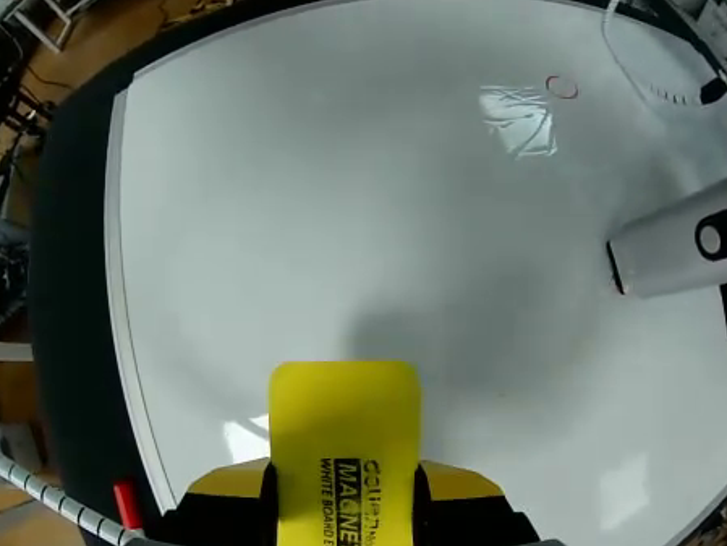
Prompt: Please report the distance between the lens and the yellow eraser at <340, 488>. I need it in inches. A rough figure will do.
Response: 3 inches.

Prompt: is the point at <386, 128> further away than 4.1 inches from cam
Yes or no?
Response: Yes.

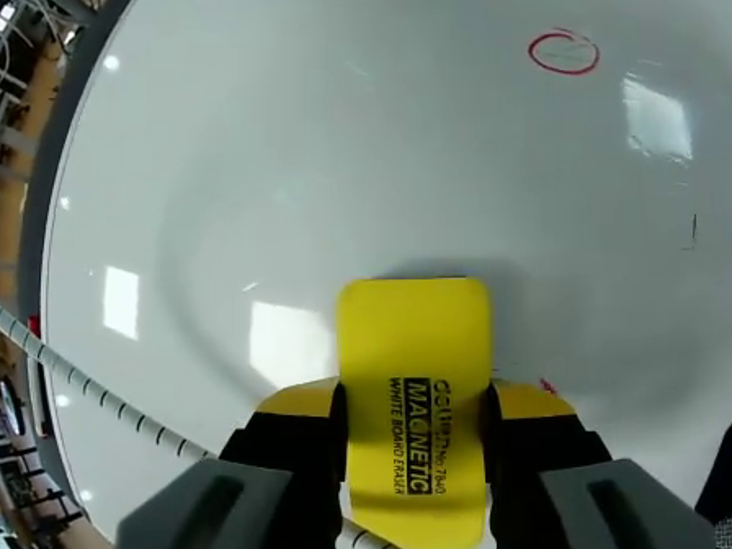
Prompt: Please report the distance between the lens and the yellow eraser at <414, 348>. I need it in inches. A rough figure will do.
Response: 4 inches.

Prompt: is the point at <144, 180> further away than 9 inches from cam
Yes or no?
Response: No.

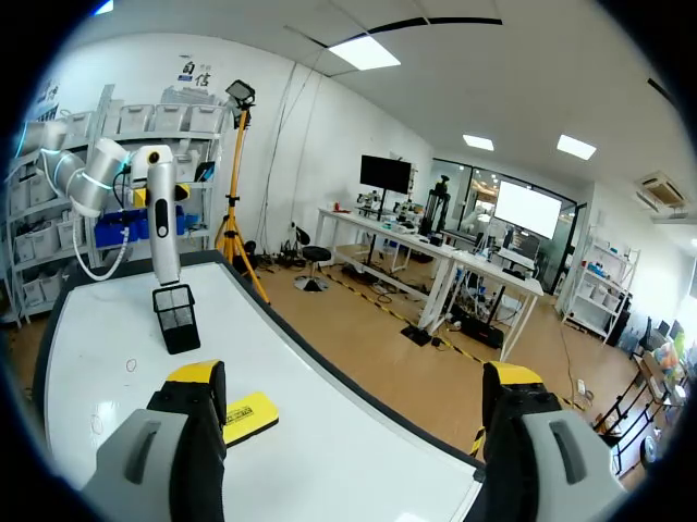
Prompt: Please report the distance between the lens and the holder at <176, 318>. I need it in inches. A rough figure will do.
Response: 11 inches.

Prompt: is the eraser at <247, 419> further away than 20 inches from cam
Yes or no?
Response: No.

